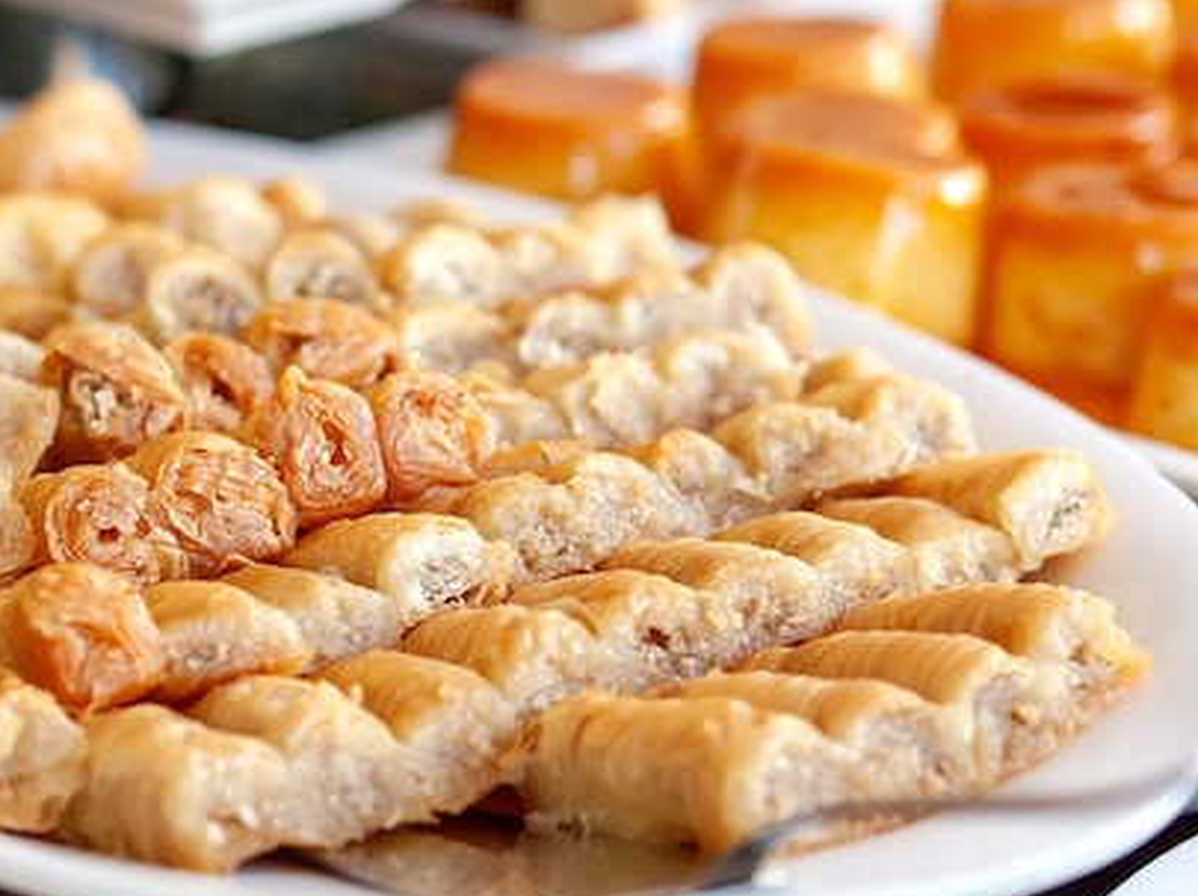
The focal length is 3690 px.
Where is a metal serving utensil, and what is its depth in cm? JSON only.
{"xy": [613, 861], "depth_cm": 64.9}
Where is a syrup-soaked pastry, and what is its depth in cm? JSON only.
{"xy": [675, 767], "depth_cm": 64.6}
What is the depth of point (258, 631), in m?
0.68
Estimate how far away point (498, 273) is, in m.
0.87
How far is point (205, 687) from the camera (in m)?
0.68
